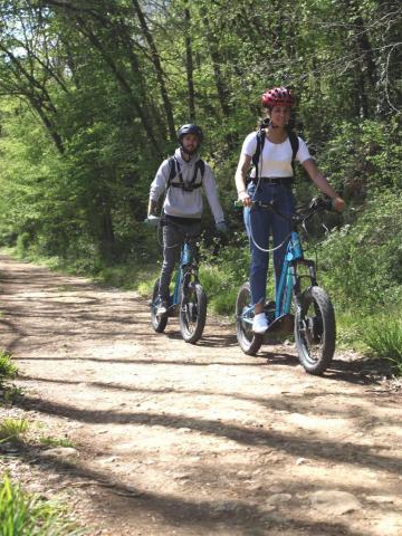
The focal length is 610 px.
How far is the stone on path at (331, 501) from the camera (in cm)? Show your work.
Endpoints: (309, 502), (360, 502)
Physical span ≈ 22.2 cm
Span in pixels = 360 − 309 = 51 px
Distance = focal length × physical span / span in pixels = 610 × 22.2 / 51 = 265.5 cm
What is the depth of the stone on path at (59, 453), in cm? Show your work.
Endpoints: (39, 453), (79, 454)
Physical span ≈ 21.7 cm
Span in pixels = √((79 − 39)² + (454 − 453)²) = 40 px
Distance = focal length × physical span / span in pixels = 610 × 21.7 / 40 = 330.9 cm
